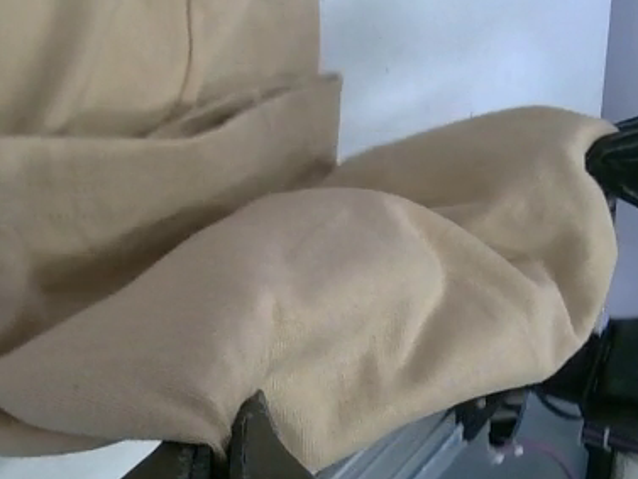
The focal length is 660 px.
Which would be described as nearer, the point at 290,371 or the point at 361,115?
the point at 290,371

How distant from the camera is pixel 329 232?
0.555 feet

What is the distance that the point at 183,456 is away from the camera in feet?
0.322

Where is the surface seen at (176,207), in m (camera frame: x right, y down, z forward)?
(-0.052, -0.011, 0.238)

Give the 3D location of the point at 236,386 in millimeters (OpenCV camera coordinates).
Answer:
(-16, 28, 125)

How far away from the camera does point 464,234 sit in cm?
19.0

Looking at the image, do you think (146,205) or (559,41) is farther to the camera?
(559,41)

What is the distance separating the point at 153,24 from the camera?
0.235m

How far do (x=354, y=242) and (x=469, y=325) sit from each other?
4.0cm

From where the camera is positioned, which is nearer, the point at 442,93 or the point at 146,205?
the point at 146,205

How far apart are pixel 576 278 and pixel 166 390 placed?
13.5 centimetres

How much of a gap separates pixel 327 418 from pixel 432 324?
0.043 meters

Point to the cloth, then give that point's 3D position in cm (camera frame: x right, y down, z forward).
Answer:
(275, 334), at (-1.0, 2.1, 14.2)

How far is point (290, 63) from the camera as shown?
0.969ft

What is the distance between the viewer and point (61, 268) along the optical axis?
0.203 metres

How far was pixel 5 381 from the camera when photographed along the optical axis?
13.8 cm

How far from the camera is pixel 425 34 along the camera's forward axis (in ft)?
1.285

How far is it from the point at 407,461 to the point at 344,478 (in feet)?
0.262
